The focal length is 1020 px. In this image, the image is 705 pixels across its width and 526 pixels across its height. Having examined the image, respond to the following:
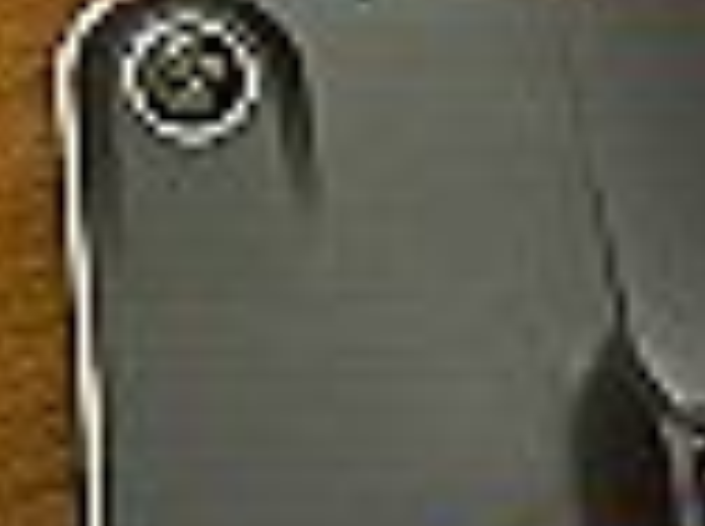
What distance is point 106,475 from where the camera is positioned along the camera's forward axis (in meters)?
0.421

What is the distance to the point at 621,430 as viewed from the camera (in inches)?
16.78

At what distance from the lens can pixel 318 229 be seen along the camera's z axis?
445mm

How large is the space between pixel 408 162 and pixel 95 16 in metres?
0.151

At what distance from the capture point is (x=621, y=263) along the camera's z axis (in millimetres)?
478

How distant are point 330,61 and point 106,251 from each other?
129mm

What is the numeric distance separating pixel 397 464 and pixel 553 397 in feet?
0.240

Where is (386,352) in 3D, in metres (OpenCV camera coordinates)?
(0.015, 0.038, 0.435)

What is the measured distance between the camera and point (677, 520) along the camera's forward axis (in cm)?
38.1

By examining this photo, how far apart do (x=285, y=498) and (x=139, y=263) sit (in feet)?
0.377

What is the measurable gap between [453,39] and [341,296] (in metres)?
0.134

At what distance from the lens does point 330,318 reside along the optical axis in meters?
0.437

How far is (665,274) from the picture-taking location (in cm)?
47.9

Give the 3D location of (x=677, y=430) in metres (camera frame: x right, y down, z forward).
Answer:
(0.130, 0.067, 0.395)

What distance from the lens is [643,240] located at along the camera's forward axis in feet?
1.585

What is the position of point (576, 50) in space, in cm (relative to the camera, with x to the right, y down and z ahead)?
(11.6, -11.0, 51.6)

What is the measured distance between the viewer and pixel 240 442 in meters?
0.424

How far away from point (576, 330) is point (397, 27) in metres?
0.162
